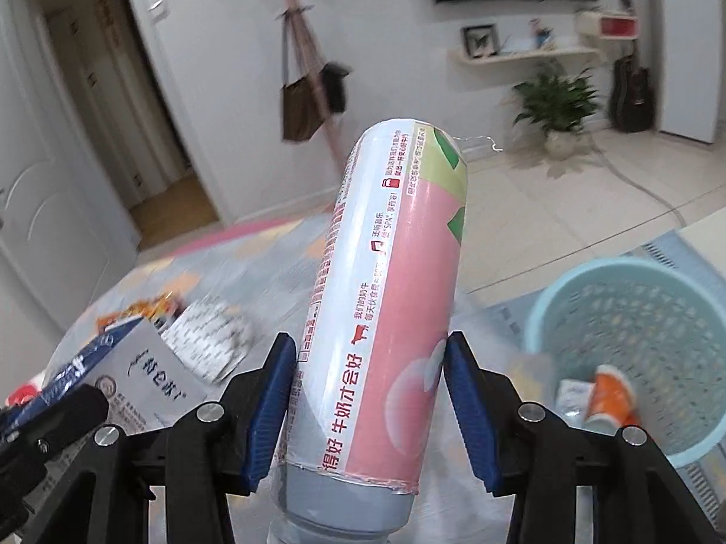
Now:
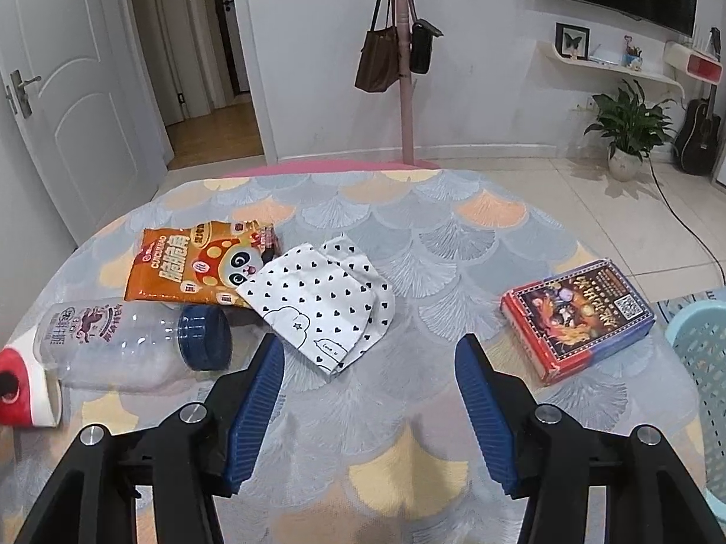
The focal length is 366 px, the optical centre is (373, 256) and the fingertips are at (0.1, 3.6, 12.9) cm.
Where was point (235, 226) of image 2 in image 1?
[153, 301]
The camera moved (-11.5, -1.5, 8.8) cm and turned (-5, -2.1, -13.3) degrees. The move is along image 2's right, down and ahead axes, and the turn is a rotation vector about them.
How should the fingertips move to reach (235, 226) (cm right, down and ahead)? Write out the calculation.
In image 1: (153, 301)
Lens distortion: too large to triangulate
Estimated depth ≈ 25.6 cm
Right of the camera ≈ -10.2 cm
Down from the camera ≈ -2.2 cm
From the fingertips = (right, down, depth) − fingertips = (-10.2, -2.2, 25.6) − (0.1, 3.6, 12.9) = (-10.3, -5.8, 12.7) cm
Would closing now pinch that exact spot? no
